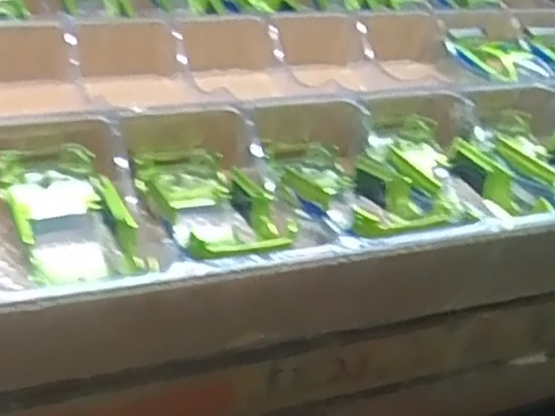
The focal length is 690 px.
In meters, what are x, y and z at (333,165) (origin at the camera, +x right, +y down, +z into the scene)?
(0.034, -0.027, 0.451)

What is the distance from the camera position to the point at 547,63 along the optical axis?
2.055 ft

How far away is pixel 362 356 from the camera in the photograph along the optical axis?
0.369 m

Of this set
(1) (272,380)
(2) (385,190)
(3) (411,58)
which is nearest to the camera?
(1) (272,380)

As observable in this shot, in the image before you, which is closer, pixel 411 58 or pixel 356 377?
pixel 356 377

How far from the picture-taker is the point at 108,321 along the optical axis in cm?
31.4

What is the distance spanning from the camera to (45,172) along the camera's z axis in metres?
0.375

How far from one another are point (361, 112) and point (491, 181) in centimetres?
8.9

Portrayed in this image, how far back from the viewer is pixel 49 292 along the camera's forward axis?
0.270 m

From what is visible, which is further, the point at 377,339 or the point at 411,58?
the point at 411,58

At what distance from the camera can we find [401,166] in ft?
1.403

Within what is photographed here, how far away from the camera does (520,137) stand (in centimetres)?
51.2

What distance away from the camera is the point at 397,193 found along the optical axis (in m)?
0.397

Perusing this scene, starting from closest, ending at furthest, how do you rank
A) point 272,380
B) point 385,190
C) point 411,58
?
1. point 272,380
2. point 385,190
3. point 411,58

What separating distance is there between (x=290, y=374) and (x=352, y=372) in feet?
0.134

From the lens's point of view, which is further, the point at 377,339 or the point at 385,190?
the point at 385,190

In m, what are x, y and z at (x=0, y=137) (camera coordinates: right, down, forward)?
(-0.156, -0.040, 0.371)

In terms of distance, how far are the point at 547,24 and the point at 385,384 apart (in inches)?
18.31

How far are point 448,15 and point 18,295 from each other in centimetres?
51.8

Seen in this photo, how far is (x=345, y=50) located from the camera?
60.8 centimetres

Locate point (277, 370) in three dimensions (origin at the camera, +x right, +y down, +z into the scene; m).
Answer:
(-0.001, 0.082, 0.345)

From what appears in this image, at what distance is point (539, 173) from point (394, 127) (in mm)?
97

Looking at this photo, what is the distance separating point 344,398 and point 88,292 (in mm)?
172
